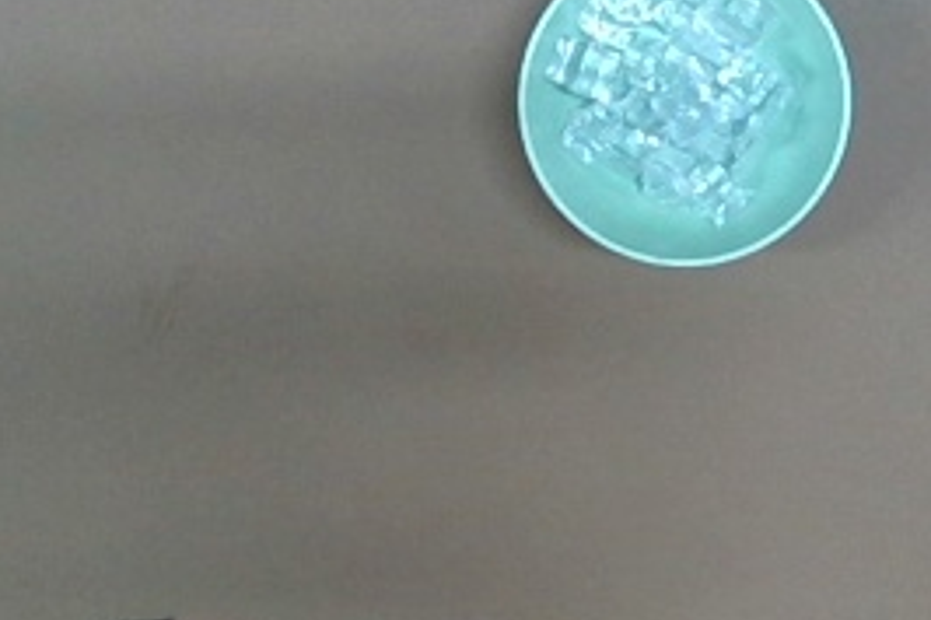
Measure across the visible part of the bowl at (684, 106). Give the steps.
Real span ≈ 13.7 cm
Edge pixels: (516, 103), (852, 103)
Span in pixels = 852 − 516 = 336 px
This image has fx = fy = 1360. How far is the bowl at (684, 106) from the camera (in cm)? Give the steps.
Distance = focal length × real span ÷ span in pixels = 1360 × 13.7 ÷ 336 = 55.5 cm
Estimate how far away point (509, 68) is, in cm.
60.1
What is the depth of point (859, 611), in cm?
64.2
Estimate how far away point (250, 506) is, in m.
0.64
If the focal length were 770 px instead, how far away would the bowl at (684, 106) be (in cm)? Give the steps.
Distance = focal length × real span ÷ span in pixels = 770 × 13.7 ÷ 336 = 31.4 cm
